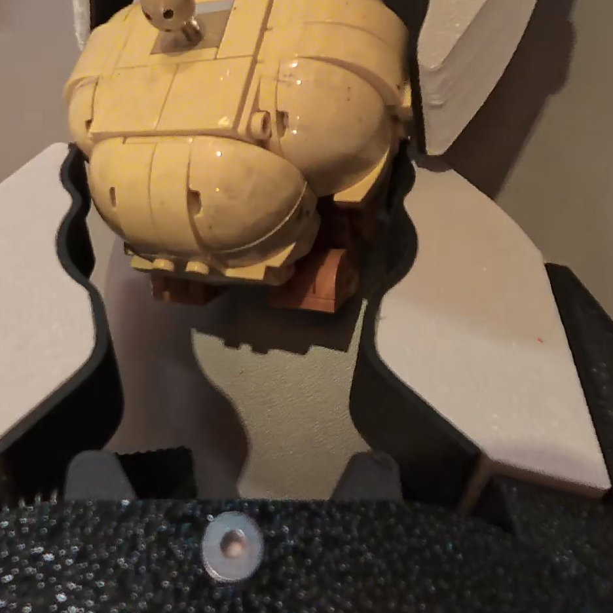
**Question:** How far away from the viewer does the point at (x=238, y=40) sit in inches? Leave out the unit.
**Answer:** 4

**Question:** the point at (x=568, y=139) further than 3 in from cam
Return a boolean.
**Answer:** True

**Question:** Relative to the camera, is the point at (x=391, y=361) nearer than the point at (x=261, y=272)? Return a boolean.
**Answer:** True

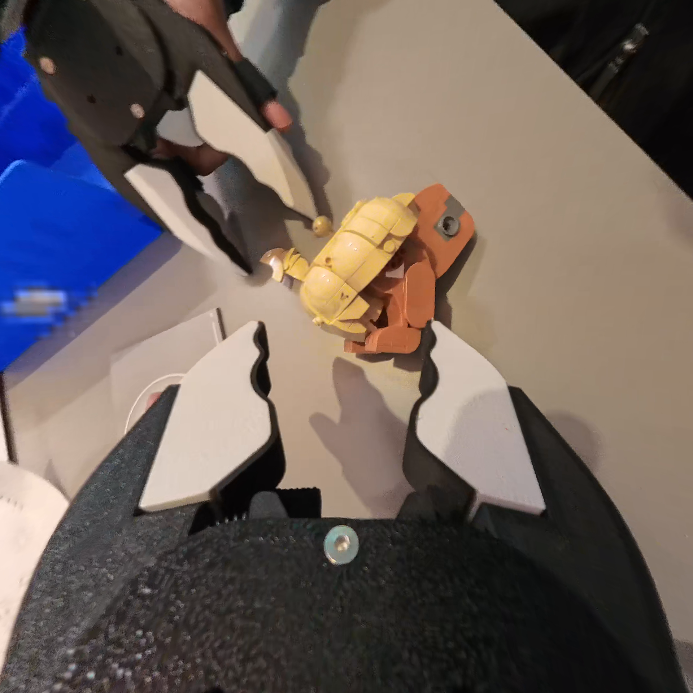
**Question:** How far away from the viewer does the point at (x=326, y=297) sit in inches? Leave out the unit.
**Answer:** 5

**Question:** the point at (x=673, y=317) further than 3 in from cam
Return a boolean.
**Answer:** True

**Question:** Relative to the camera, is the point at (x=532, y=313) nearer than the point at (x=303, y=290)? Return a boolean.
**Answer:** False

